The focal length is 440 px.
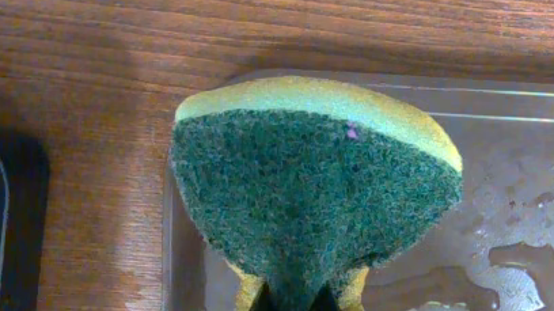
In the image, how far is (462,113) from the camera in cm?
19.3

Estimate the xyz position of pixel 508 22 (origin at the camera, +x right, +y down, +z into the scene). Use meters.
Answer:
(0.104, -0.060, 0.190)

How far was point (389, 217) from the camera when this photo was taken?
89 millimetres

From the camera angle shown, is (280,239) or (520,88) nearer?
(280,239)

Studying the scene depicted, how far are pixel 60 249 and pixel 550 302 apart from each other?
0.232 m

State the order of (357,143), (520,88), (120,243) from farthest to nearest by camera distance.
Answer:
(120,243) → (520,88) → (357,143)

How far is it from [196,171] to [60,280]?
0.160 metres

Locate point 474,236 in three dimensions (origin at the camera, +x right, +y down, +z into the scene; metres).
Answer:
(0.092, 0.038, 0.201)

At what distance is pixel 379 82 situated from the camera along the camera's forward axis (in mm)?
190

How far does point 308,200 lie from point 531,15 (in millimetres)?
168

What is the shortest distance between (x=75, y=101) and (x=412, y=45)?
0.152m

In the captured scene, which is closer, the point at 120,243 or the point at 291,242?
the point at 291,242

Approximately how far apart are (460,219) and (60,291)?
18.9cm

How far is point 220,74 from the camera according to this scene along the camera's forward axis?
197 mm

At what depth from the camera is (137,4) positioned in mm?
195

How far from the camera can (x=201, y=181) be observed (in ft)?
0.285

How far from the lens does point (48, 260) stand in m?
0.209

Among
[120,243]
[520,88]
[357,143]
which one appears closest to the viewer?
[357,143]

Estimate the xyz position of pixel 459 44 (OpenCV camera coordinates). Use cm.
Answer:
(8.2, -5.0, 19.2)

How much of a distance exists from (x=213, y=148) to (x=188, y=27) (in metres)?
0.128

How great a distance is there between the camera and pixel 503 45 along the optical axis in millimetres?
191

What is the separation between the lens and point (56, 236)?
208mm
